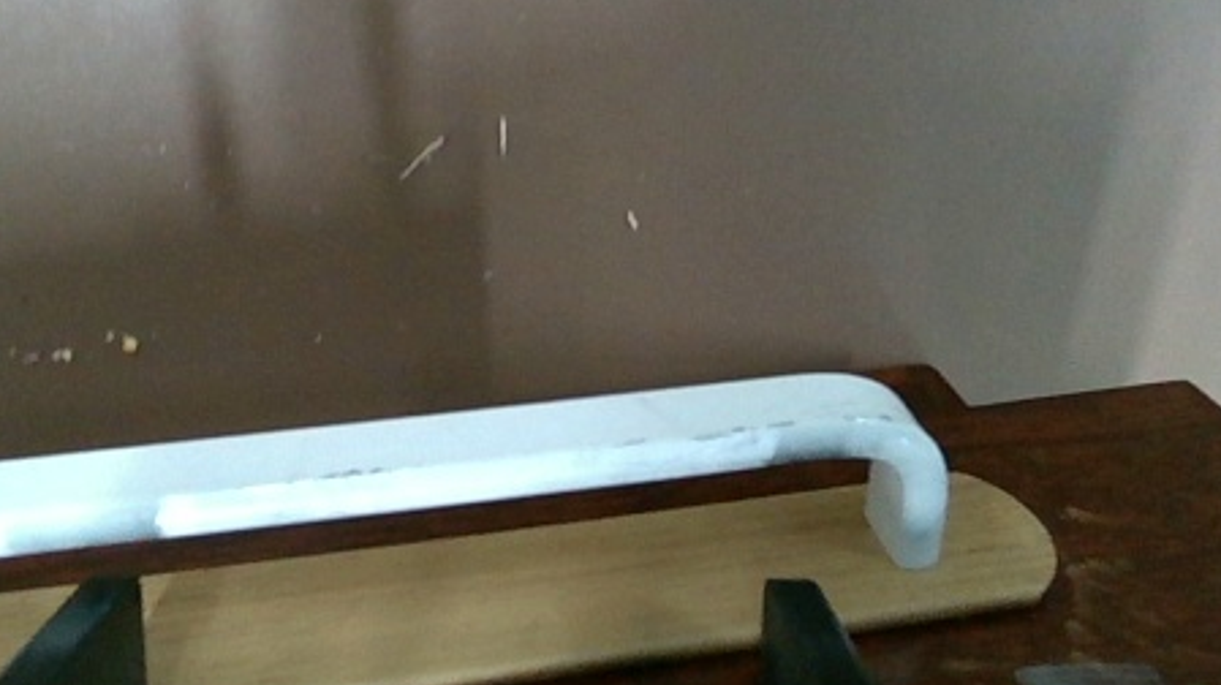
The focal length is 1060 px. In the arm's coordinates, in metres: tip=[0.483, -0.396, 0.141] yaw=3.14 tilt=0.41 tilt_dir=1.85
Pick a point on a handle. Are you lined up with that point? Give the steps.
Handle: at (493, 455)
Going straight down, the gripper lands at: (417, 188)
Offset right in the picture ~ 0.008 m
Offset up in the picture ~ 0.018 m, after correcting for the viewing angle (in raw pixels, the point is below the landing spot)
Picture right, in the arm's axes = (cos(yaw), sin(yaw)) = (cos(3.14), sin(3.14)) = (-1.000, 0.002)
Picture up, in the arm's axes = (-sin(yaw), cos(yaw)) = (-0.002, -1.000)
Move = offset right * picture right + offset up * picture up = 0.008 * (-1.000, 0.002) + 0.018 * (-0.002, -1.000) = (-0.008, -0.018) m
Target = tip + move = (0.483, -0.396) + (-0.008, -0.018) = (0.475, -0.414) m
Distance to move = sqrt((-0.008)**2 + (-0.018)**2) = 0.01970 m
Lined up (within 0.02 m)? 0.01970 < 0.02, so yes
